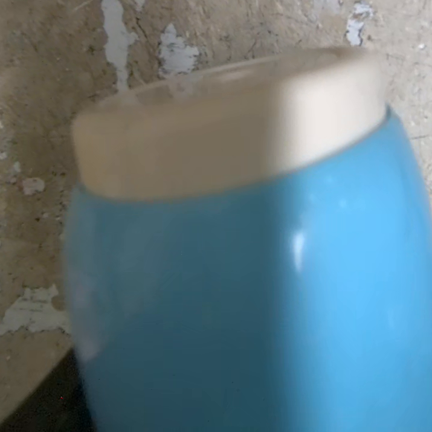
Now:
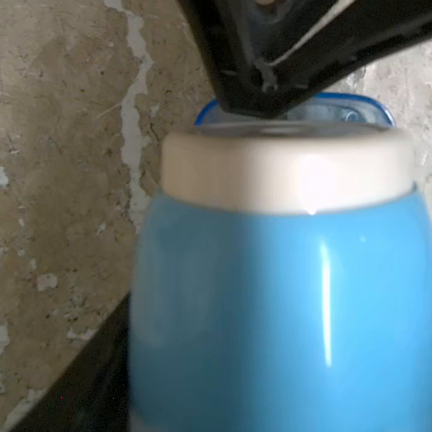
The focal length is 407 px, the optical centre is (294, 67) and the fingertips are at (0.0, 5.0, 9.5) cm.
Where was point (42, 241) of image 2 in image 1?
[24, 144]
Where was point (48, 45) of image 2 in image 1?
out of view
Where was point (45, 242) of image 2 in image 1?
[28, 145]
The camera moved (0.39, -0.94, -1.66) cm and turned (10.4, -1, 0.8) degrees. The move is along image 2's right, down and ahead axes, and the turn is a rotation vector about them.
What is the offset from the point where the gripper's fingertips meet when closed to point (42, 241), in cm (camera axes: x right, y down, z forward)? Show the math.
In image 1: (24, 144)
Lens distortion: small
With the camera's turn undone = (24, 144) rotated by (-10.4, 1, -0.8) degrees = (22, 227)
Disparity in x = 22 - 42 = -20 px
Pixels from centre = 22 - 294 = -272 px
Depth = (focal length * move right - pixels from centre * move ahead) / disparity = (407 * 0.39 - (-272) * (-1.66)) / (-20) = (158.73 - 451.52) / (-20) = -292.79 / (-20) = 14.6 cm
Right of the camera ≈ -9.0 cm
Down from the camera ≈ 5.9 cm
From the fingertips = (right, down, depth) - fingertips = (-9.0, 5.9, 14.6) - (0.0, 5.0, 9.5) = (-9.0, 0.9, 5.1) cm
Would closing now pinch that exact spot? no
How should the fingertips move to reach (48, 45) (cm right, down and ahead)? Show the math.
In image 1: out of view, so can't triangulate
Estimated depth ≈ 15.0 cm
Right of the camera = (x - centre x) * depth / focal length = (48 - 294) * 15.0 / 407 = -9.1 cm
Down from the camera = (y - centre y) * depth / focal length = (45 - 67) * 15.0 / 407 = -0.8 cm
From the fingertips = (right, down, depth) - fingertips = (-9.1, -0.8, 15.0) - (0.0, 5.0, 9.5) = (-9.1, -5.8, 5.5) cm
Would closing now pinch that exact spot? no
